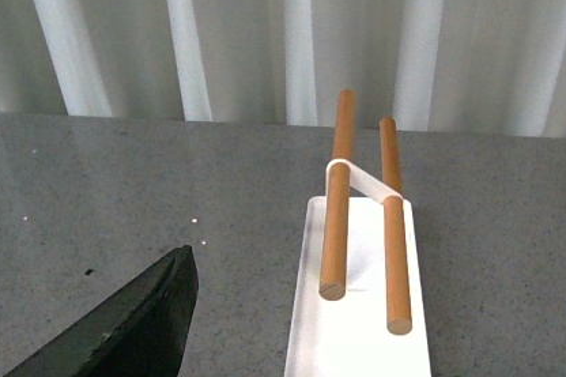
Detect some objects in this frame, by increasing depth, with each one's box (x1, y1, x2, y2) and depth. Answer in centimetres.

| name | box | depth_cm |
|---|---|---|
| brown wooden rod | [380, 117, 412, 335] | 29.4 |
| brown wooden rod | [320, 90, 354, 301] | 31.0 |
| white strap | [325, 158, 403, 204] | 40.7 |

